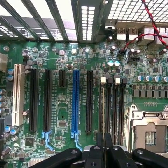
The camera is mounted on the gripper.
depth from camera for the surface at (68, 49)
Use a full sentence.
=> The surface at (68, 49) lies at roughly 21.3 cm from the camera.
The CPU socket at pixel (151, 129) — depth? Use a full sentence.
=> In this image, the depth of the CPU socket at pixel (151, 129) is roughly 20.4 cm.
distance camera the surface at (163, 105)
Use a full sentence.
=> In camera coordinates, the surface at (163, 105) has a depth of 20.8 cm.
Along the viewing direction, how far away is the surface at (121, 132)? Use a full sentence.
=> The range from the camera to the surface at (121, 132) is 20.5 cm.
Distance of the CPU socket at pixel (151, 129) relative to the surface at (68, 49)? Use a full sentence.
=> Measured point to point, the surface at (68, 49) and the CPU socket at pixel (151, 129) are 17.7 cm apart.
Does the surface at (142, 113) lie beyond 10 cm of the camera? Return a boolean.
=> true
